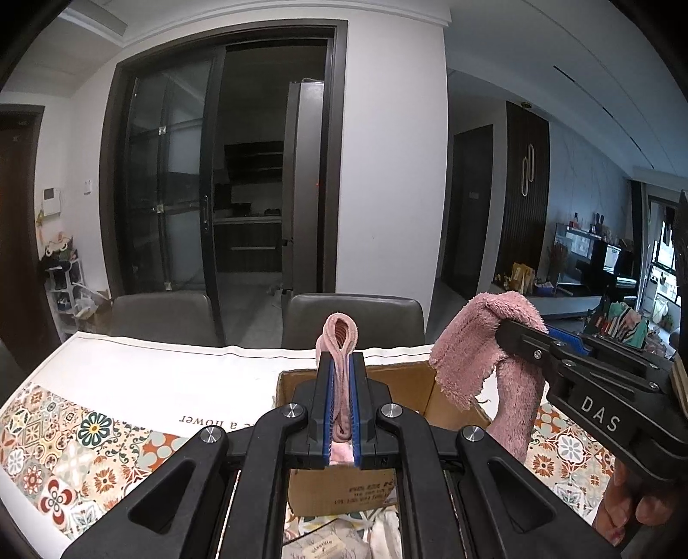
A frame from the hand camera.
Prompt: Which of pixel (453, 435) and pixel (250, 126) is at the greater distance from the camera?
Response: pixel (250, 126)

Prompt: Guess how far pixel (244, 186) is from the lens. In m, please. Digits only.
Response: 3.26

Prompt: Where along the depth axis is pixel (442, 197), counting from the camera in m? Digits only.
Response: 1.33

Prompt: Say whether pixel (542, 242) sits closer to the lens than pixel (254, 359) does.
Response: No

